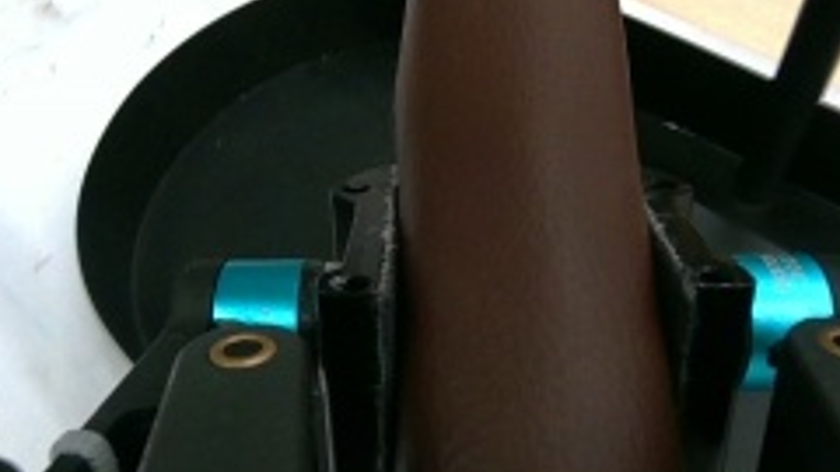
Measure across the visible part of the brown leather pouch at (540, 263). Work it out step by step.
Actual span ≈ 3.1 cm
Endpoints: (404, 263), (649, 263)
Apparent span = 649 - 404 = 245 px
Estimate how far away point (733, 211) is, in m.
0.20
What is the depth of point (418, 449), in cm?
8.7
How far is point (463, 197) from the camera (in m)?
0.10
